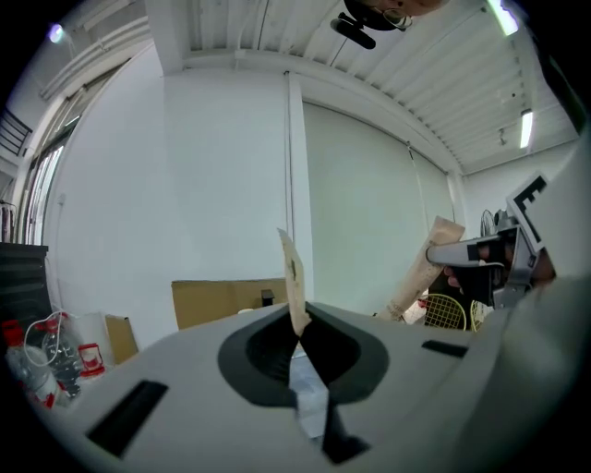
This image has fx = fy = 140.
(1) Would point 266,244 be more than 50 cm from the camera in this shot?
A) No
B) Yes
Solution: B) Yes
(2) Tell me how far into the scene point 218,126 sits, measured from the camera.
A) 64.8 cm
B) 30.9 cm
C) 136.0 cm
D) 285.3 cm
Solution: A) 64.8 cm
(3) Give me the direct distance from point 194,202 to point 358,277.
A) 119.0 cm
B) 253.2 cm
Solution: A) 119.0 cm
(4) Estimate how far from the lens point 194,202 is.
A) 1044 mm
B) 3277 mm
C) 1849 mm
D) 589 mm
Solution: D) 589 mm
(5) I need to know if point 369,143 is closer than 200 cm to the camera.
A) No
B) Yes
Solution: B) Yes
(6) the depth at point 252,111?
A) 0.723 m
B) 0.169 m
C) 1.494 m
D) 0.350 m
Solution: A) 0.723 m
